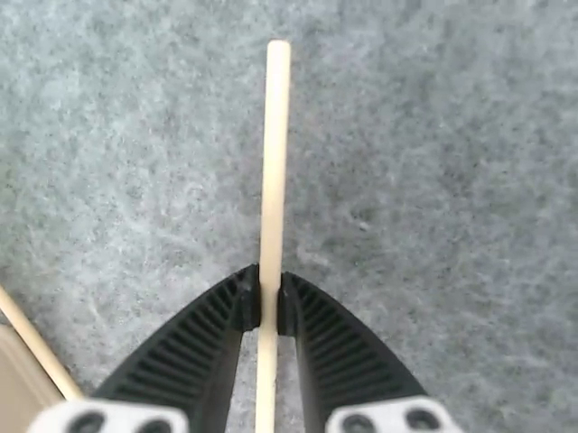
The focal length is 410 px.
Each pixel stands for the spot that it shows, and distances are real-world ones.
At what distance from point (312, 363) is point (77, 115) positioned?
13.2cm

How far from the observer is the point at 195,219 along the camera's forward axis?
0.14m

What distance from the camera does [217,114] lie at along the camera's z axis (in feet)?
0.46

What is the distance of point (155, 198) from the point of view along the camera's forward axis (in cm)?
15.0

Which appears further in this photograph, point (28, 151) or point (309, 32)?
point (28, 151)

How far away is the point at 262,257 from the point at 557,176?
8.6cm

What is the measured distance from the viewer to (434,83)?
4.74 inches

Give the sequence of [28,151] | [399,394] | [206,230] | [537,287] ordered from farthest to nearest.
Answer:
[28,151], [206,230], [537,287], [399,394]

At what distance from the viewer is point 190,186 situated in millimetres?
145

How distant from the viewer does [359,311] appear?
13.0 cm

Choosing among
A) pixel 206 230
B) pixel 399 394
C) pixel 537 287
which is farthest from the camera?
pixel 206 230

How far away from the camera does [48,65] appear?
0.16 m

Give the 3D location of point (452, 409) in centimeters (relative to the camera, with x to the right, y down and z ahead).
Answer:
(4.7, 5.8, 12.3)

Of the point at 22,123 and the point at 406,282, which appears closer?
the point at 406,282

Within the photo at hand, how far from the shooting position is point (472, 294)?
120mm

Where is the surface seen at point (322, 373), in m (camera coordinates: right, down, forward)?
(0.005, 0.034, 0.089)

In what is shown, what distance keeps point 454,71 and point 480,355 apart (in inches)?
3.29

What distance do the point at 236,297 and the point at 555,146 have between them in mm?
98

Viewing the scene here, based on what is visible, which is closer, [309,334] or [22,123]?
[309,334]

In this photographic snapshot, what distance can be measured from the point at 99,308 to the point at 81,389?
0.04 meters

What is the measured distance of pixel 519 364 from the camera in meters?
0.12

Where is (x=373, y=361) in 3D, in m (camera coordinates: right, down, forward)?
(0.017, 0.032, 0.090)
